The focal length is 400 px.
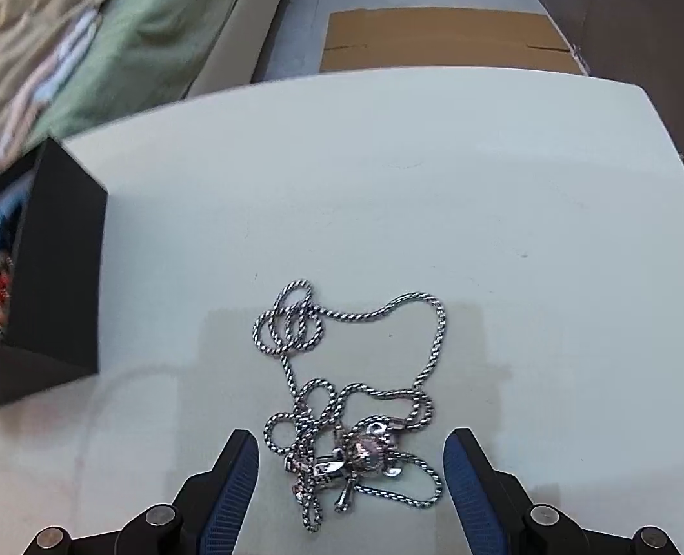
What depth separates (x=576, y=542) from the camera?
0.178ft

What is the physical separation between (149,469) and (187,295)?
7.6cm

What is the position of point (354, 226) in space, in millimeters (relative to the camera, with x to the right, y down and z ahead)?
(5, -21, 163)

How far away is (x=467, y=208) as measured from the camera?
15.7 centimetres

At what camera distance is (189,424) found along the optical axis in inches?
5.50

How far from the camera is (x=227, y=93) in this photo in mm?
224

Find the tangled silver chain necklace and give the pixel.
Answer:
(355, 397)

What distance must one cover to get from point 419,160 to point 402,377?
9.7cm

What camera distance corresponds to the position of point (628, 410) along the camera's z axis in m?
0.11

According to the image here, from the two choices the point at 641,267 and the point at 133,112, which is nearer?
the point at 641,267

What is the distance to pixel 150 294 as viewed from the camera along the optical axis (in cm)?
17.0

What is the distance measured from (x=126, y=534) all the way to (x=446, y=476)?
0.282ft

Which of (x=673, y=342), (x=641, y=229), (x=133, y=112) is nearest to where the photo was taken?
(x=673, y=342)

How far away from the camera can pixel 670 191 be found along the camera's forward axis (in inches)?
5.54

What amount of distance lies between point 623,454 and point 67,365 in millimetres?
230

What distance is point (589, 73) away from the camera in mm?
777

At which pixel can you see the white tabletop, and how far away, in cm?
(407, 165), 17.2 cm

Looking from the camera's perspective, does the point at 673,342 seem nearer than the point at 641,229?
Yes

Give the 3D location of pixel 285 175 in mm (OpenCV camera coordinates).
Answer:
(-26, -49, 183)
